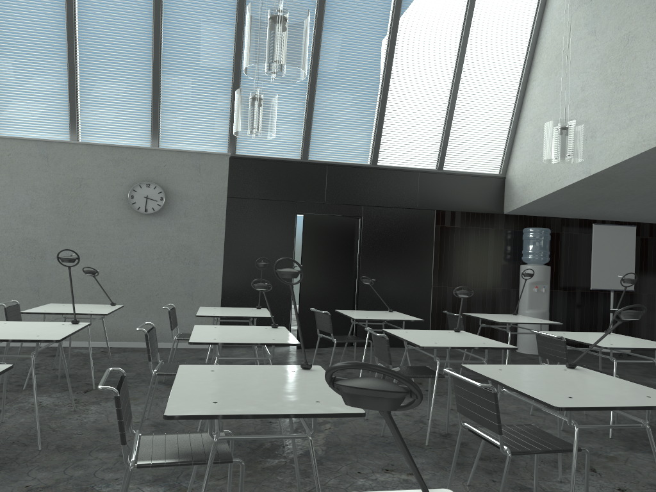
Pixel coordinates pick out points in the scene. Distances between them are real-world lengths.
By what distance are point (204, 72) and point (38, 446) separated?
204 inches

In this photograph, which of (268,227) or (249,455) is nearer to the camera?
(249,455)

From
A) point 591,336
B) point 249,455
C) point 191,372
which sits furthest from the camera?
point 591,336

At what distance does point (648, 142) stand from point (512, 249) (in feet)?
9.76

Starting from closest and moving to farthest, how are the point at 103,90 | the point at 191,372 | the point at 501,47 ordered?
the point at 191,372 → the point at 103,90 → the point at 501,47

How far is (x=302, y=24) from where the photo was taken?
3199mm

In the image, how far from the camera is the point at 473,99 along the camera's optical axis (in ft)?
26.2

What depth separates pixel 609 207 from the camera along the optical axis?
7945mm

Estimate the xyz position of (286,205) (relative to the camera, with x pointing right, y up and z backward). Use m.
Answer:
(-0.57, 0.55, -7.75)

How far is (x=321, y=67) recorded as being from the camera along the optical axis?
7.51m

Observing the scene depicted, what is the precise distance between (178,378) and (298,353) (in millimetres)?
4813

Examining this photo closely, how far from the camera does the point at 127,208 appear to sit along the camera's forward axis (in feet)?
23.4

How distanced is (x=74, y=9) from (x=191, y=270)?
3416mm

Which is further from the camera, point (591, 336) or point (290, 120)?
point (290, 120)

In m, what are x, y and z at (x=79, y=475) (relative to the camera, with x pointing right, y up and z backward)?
(-1.33, -1.22, -3.03)

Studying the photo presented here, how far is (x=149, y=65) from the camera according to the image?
711 cm

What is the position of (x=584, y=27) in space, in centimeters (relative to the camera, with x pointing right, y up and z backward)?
(308, 263, -682)

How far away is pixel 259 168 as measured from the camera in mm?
7683

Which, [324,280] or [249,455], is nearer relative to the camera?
[249,455]

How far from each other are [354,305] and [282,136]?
8.35 feet

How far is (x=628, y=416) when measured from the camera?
8.40ft

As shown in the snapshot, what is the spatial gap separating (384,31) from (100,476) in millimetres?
6326

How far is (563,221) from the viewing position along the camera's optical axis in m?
8.55
